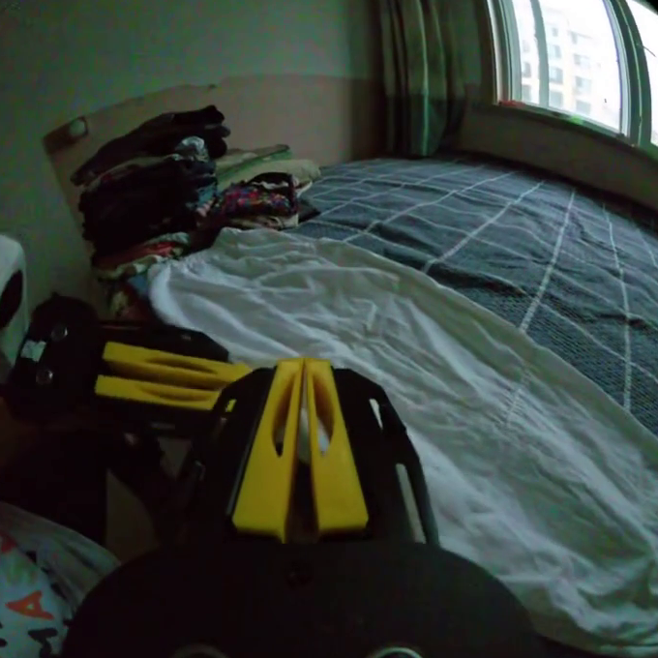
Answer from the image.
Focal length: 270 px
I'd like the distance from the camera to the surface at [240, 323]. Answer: About 0.433 meters.
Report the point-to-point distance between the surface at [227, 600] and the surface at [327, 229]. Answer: About 0.820 meters.
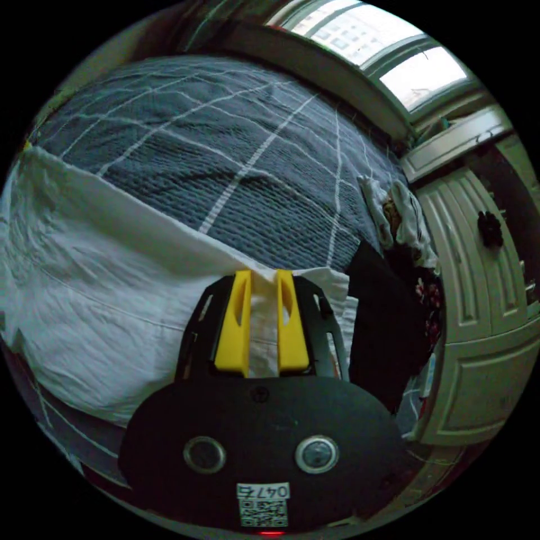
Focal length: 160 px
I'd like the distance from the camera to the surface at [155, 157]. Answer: About 0.193 meters.
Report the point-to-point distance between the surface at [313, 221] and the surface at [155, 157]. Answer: About 0.337 meters.
